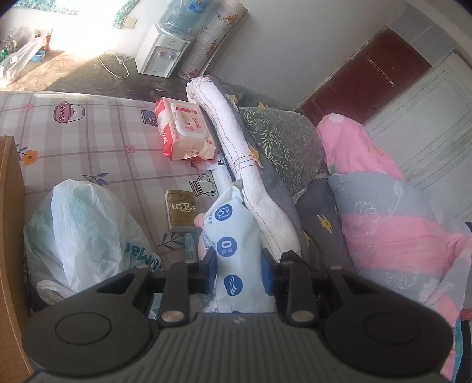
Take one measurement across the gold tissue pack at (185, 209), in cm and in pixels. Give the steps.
True size ≈ 5.5 cm
Edge pixels: (166, 212), (197, 208)
Apparent size = √((197 − 166)² + (212 − 208)²) = 31 px
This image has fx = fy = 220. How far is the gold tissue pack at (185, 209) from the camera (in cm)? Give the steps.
Distance = focal length × true size / apparent size = 220 × 5.5 / 31 = 39.0 cm
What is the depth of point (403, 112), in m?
1.809
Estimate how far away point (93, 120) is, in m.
0.368
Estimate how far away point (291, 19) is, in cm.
145.7
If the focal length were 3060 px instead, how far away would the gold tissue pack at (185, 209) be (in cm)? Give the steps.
Distance = focal length × true size / apparent size = 3060 × 5.5 / 31 = 542.9 cm
